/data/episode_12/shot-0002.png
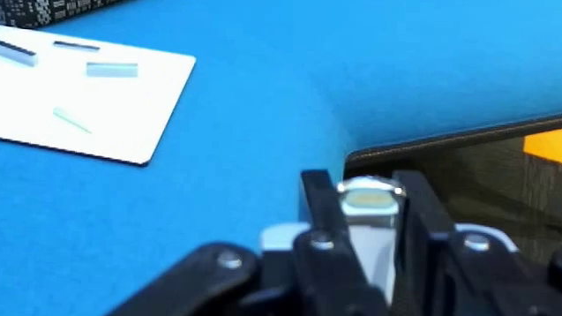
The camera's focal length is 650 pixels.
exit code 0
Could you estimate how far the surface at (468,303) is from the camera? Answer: 11.2 centimetres
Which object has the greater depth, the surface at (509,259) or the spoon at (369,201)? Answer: the spoon at (369,201)
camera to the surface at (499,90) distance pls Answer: 84.6 centimetres
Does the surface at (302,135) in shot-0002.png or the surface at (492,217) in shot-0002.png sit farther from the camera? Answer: the surface at (492,217) in shot-0002.png
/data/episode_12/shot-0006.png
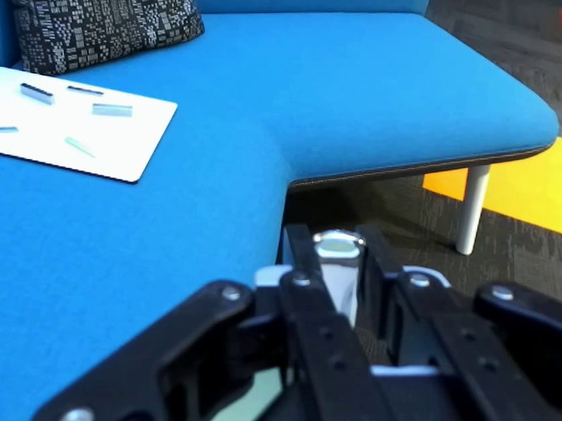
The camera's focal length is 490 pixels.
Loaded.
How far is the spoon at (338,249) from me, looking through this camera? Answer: 15.6 centimetres
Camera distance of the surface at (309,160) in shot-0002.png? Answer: 67.7 centimetres
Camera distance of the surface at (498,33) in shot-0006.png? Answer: 252.7 centimetres
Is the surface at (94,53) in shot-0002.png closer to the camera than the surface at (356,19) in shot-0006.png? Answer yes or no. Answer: yes
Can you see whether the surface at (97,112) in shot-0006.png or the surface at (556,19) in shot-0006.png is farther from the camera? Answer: the surface at (556,19) in shot-0006.png
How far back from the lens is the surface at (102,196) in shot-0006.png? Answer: 59.3 centimetres
